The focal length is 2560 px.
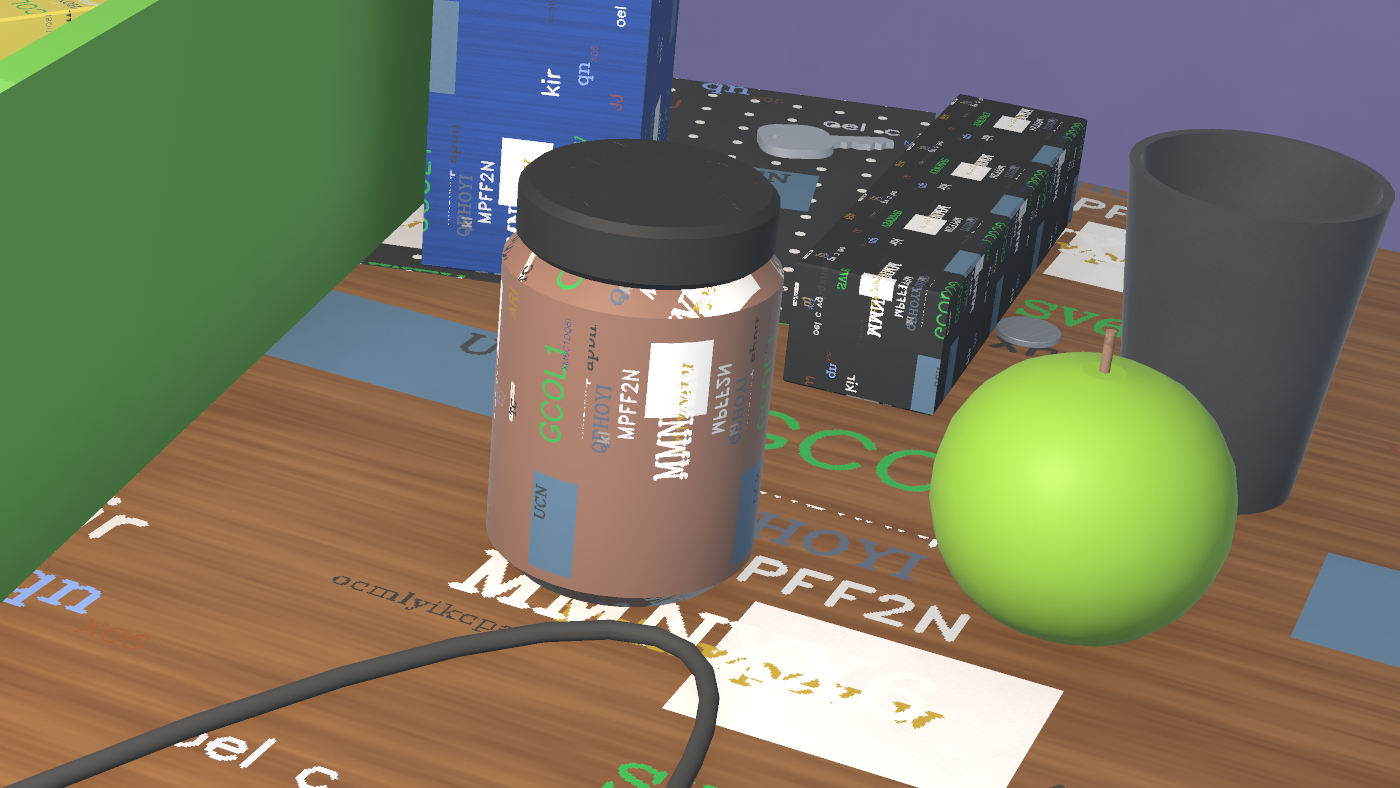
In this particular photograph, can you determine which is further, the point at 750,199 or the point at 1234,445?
the point at 1234,445

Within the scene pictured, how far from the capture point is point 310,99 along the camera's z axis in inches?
28.09

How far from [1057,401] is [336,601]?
6.81 inches

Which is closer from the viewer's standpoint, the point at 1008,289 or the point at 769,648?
the point at 769,648

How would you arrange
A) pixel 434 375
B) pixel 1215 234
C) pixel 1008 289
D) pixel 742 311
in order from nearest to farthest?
pixel 742 311 → pixel 1215 234 → pixel 434 375 → pixel 1008 289

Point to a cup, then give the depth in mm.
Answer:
(1248, 283), 643 mm

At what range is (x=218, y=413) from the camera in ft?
2.23

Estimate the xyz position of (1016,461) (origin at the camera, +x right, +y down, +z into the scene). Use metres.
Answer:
(0.071, 0.015, 0.578)

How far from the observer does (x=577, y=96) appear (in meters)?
0.75

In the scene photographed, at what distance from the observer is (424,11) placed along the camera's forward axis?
0.79 meters

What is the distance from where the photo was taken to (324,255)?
74.8cm

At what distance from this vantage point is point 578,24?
0.74 metres

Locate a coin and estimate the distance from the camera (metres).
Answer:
[1028, 332], 0.773 metres

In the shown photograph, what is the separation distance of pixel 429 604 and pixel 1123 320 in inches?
8.09

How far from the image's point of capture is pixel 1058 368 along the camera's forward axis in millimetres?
594

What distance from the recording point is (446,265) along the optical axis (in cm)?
78.1

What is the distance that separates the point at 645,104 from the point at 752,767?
0.27 metres

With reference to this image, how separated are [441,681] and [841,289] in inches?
7.70

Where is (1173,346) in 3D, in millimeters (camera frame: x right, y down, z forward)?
(122, -12, 661)
